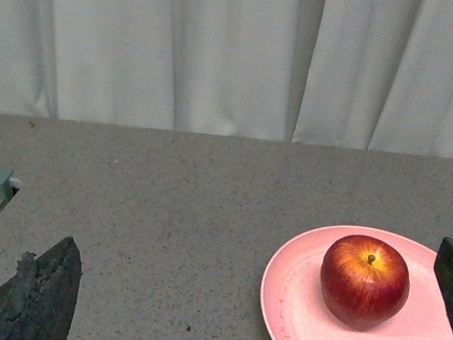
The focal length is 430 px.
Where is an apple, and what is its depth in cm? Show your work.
Position in the image: (364, 273)
Edges: (331, 312), (394, 248)
Size in the image = √((394 − 331)² + (312 − 248)²) = 90 px
Physical size ≈ 8.3 cm
Distance from the camera = focal length × physical size ÷ size in the image = 430 × 8.3 ÷ 90 = 39.7 cm
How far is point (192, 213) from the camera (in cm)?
55.5
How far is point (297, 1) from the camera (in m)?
0.600
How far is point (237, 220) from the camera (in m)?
0.549
